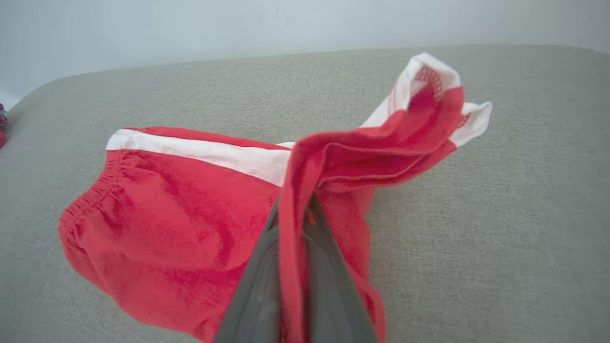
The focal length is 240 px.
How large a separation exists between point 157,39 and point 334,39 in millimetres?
392

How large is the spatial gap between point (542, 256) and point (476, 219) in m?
0.045

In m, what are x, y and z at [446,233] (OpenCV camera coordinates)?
(0.105, 0.033, 0.173)

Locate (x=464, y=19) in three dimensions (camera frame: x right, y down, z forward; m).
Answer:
(0.251, -0.268, 0.358)

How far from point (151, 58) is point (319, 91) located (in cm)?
49.1

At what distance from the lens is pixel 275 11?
16.23 inches

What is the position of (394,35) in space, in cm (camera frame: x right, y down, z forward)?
(15.4, -26.8, 40.2)

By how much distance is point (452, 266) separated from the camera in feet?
0.530

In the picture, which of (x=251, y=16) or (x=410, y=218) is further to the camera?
(x=251, y=16)

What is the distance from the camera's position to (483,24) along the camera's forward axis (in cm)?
35.6

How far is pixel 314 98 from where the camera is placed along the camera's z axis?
29.7cm

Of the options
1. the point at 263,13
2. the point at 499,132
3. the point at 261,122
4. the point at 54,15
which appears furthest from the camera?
the point at 54,15

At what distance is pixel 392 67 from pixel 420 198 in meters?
0.193

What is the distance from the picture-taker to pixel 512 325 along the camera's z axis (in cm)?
13.8

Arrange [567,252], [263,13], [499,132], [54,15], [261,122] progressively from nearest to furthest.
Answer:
1. [567,252]
2. [499,132]
3. [261,122]
4. [263,13]
5. [54,15]

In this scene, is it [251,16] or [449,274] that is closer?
[449,274]

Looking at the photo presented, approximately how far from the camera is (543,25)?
334 mm

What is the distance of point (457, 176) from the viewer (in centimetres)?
19.4

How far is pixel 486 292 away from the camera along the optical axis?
14.9cm

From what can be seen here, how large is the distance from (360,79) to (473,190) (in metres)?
0.192

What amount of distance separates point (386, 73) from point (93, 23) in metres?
0.657

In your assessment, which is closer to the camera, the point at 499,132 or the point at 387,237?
the point at 387,237

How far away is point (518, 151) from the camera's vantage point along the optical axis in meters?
0.194
